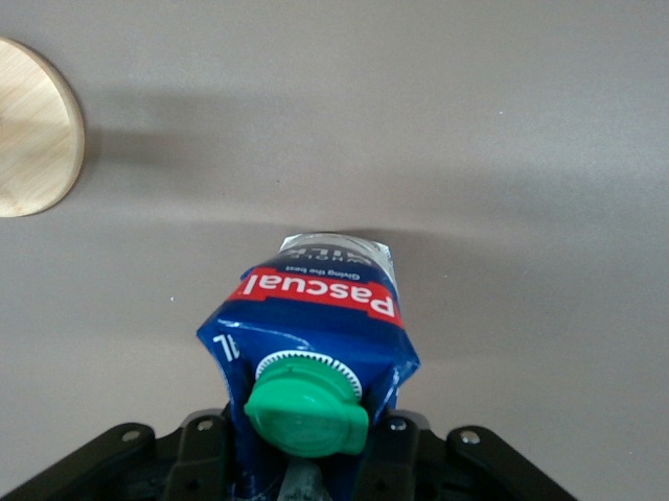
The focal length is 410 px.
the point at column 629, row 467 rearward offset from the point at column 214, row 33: 6.2 centimeters
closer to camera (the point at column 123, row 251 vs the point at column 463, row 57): The point at column 463, row 57
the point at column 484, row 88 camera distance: 27.0 centimeters
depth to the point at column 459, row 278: 30.1 centimeters
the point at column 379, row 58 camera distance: 26.9 centimeters
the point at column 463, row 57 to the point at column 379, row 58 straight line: 5.5 centimeters
